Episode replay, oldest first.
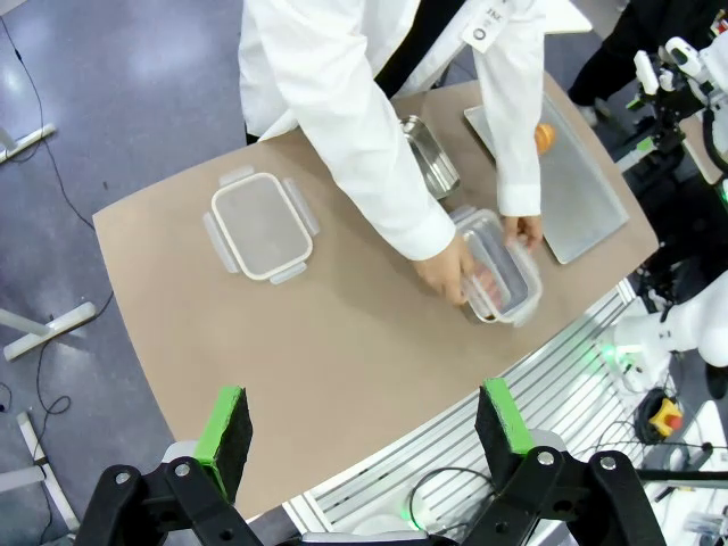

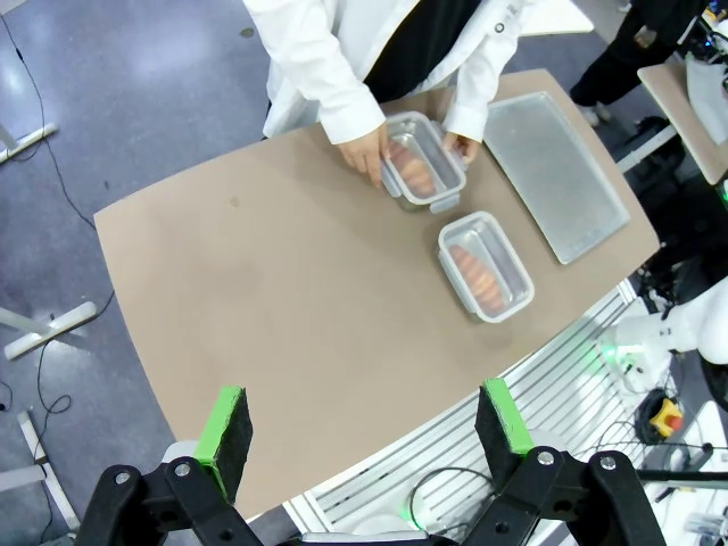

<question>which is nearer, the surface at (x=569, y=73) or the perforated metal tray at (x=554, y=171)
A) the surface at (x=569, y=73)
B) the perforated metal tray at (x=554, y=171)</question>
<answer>B</answer>
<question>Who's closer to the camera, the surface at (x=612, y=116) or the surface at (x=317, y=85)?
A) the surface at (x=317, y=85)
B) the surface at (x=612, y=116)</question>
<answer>A</answer>
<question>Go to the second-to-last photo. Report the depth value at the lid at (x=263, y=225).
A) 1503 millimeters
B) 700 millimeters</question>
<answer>B</answer>
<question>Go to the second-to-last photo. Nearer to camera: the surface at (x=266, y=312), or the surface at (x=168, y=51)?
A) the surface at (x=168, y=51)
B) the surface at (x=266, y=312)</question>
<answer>B</answer>
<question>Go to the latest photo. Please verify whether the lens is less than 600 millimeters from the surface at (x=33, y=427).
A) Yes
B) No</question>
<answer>B</answer>
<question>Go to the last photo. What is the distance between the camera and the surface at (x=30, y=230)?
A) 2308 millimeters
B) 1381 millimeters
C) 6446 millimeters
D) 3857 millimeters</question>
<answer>B</answer>
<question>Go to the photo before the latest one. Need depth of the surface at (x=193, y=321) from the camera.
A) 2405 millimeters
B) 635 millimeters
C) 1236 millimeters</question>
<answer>B</answer>
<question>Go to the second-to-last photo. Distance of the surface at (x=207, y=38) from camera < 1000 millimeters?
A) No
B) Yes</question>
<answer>A</answer>
